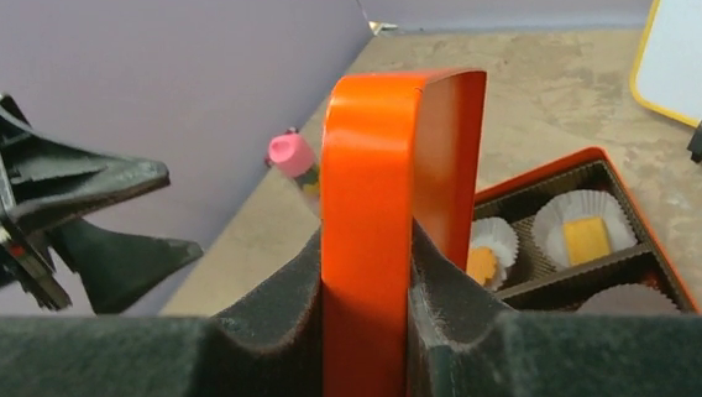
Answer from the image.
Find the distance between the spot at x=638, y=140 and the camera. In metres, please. 0.518 metres
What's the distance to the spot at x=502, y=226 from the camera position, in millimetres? 501 millimetres
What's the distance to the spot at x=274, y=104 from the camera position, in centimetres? 84.1 centimetres
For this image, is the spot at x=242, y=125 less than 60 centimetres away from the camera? No
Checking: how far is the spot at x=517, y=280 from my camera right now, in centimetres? 47.1 centimetres
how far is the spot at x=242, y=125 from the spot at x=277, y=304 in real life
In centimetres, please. 75.0 centimetres
